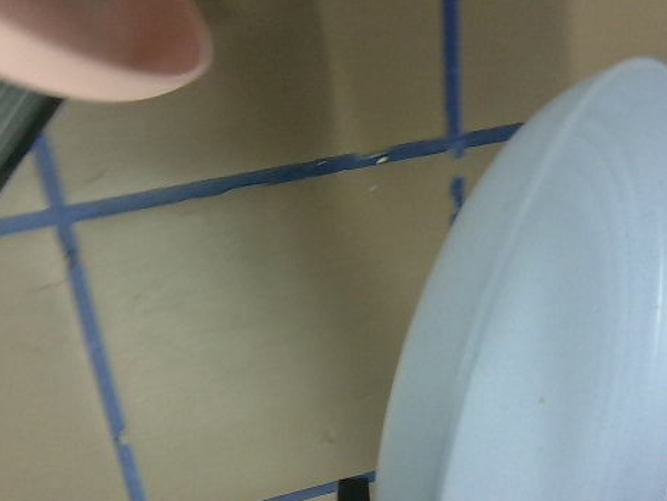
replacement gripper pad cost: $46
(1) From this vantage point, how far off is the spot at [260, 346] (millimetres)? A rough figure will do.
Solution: 440
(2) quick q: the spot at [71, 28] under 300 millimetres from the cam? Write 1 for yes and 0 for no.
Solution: 1
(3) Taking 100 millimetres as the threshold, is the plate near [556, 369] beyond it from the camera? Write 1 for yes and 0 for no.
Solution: 1
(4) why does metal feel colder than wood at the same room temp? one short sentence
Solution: Metal conducts heat away from your skin faster than wood does.
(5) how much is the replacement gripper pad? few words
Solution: 46 dollars
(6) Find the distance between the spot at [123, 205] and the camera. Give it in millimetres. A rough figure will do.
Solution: 390
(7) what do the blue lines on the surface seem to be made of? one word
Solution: tape
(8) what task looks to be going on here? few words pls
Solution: moving or placing dishware
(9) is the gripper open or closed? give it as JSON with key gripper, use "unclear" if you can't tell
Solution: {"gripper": "unclear"}
